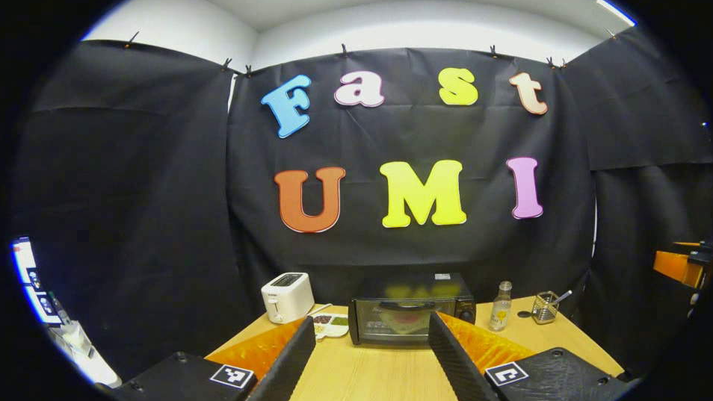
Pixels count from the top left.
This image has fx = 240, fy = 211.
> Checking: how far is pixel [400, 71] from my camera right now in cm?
92.7
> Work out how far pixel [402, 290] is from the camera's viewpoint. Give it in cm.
58.5
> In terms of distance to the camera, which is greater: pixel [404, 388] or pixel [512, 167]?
pixel [512, 167]
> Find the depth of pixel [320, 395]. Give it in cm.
35.1
